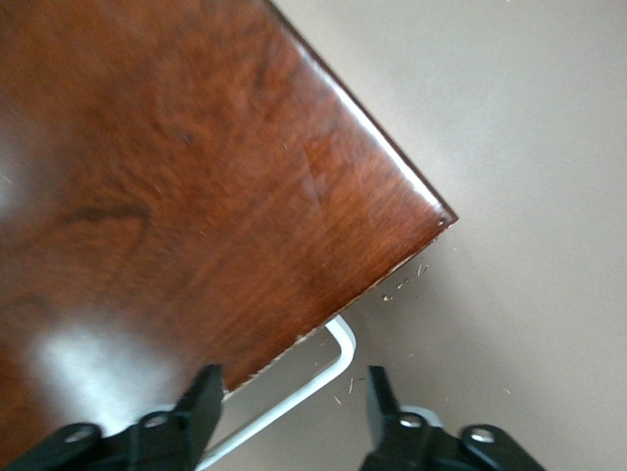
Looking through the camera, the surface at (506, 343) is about 35.3cm away.
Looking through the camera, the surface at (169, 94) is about 18.3cm away.
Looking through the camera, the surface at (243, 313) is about 18.6cm away.
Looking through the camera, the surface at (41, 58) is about 20.0cm away.
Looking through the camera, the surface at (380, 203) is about 16.2cm away.
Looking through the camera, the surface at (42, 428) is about 23.1cm away.
